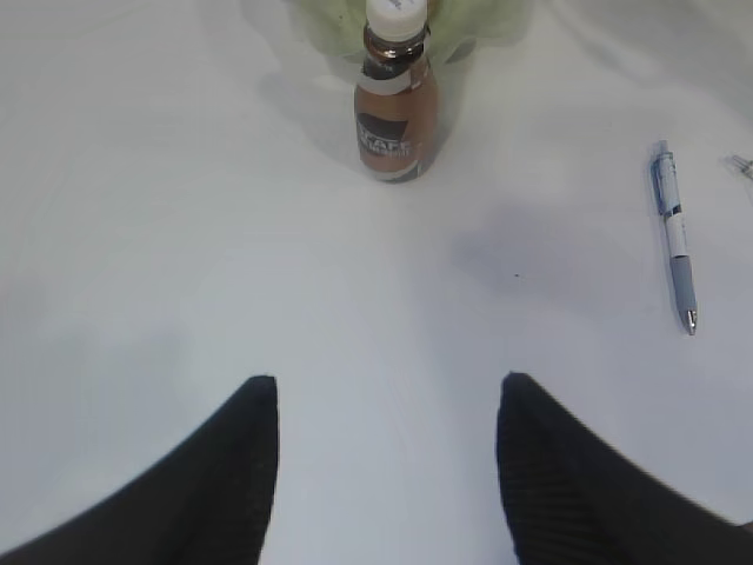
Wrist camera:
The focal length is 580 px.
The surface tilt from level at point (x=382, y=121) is 81°.
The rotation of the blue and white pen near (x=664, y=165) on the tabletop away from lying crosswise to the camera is 90°.
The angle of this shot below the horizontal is 73°.
